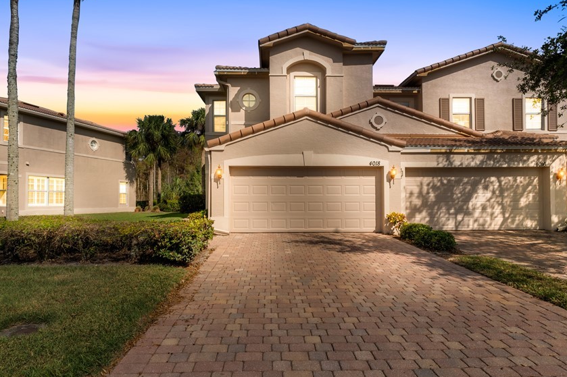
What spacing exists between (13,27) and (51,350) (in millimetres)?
12295

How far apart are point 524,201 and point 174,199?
22.0m

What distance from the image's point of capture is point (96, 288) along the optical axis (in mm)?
5445

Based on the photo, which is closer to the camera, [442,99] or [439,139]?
[439,139]

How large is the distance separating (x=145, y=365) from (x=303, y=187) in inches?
373

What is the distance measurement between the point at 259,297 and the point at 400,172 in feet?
28.9

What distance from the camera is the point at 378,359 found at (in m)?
3.33

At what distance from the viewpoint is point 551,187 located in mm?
12611

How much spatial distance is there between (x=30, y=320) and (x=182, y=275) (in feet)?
8.20

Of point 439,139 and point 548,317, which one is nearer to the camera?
point 548,317

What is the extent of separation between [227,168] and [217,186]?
746mm

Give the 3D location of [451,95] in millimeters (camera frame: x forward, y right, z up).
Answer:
(17844, 8779, 4885)

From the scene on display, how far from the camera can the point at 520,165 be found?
1271cm

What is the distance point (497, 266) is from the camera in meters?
7.06

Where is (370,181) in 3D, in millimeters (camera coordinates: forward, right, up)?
(12443, 3174, 272)

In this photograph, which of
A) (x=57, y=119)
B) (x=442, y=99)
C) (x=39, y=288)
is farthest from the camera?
(x=57, y=119)

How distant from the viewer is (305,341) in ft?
12.2

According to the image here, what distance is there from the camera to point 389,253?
8.61 m

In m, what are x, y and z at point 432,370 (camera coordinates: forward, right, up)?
(3.14, 1.38, -1.70)

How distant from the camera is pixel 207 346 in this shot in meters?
3.60

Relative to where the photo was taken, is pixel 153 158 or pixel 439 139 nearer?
pixel 439 139

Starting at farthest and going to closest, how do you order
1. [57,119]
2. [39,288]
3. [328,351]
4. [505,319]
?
[57,119], [39,288], [505,319], [328,351]

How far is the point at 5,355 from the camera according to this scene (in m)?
3.26
